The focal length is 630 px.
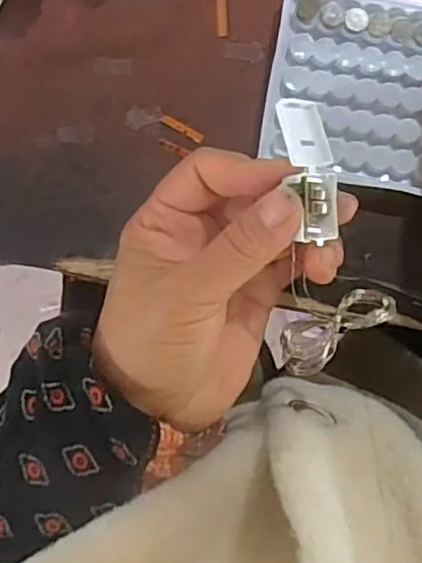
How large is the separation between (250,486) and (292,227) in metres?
0.114

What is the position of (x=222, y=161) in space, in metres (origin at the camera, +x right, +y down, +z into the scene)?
(0.005, -0.048, 0.246)

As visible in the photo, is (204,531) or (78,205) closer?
(204,531)

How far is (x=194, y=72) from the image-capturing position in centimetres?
30.4

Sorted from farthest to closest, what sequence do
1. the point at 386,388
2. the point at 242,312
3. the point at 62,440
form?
the point at 386,388 → the point at 242,312 → the point at 62,440

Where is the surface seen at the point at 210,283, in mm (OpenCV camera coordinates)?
(0, 0, 236)

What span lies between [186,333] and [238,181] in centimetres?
6.2

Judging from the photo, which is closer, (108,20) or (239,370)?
(239,370)

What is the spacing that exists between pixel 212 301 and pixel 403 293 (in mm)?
120

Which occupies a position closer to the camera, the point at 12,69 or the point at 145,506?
the point at 145,506

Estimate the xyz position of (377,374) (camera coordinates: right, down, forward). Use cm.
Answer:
(12.3, 6.8, 46.9)

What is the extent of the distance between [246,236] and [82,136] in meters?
0.118

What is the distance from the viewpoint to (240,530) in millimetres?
261

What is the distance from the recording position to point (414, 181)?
30.1cm

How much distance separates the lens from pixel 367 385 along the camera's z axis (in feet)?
1.544

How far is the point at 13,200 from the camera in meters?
0.313

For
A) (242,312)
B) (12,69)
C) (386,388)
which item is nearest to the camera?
(242,312)

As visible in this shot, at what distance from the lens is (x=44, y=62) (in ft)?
1.001

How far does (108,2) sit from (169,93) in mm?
52

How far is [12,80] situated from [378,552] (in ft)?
0.853

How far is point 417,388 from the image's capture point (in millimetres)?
458

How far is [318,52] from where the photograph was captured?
0.975ft

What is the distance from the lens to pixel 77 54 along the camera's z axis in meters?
0.304
